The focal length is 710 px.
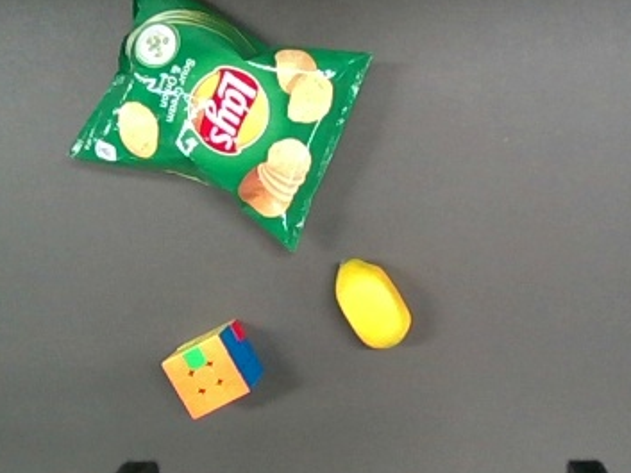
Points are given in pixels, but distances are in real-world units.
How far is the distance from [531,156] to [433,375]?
0.671 ft

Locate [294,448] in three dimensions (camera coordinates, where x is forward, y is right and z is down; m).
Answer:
(0.629, -0.018, 0.186)

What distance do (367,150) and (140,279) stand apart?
0.717 ft

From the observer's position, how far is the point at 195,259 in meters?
0.610

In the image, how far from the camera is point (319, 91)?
535 mm

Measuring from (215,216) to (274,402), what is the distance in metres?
0.168

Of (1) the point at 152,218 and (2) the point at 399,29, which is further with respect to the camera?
(1) the point at 152,218

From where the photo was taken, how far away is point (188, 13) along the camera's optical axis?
1.765 ft

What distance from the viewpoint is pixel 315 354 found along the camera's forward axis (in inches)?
24.10

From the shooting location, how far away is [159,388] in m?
0.632

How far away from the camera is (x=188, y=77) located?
1.759 ft

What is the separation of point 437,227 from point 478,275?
54mm

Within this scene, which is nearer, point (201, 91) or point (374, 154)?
point (201, 91)

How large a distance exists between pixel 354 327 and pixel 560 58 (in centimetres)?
27.4

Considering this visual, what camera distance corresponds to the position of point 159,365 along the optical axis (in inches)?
24.72

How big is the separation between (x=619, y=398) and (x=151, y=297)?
41.0 centimetres

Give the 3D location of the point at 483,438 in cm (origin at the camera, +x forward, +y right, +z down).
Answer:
(60.9, 14.6, 17.7)

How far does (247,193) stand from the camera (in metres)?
0.554

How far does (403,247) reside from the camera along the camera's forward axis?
589 millimetres

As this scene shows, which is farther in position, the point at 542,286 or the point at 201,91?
the point at 542,286

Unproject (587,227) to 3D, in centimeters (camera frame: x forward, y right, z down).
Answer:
(56.8, 22.5, -0.7)

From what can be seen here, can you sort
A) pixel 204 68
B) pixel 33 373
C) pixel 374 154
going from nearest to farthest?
1. pixel 204 68
2. pixel 374 154
3. pixel 33 373

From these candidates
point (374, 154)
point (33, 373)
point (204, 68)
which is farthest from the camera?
point (33, 373)
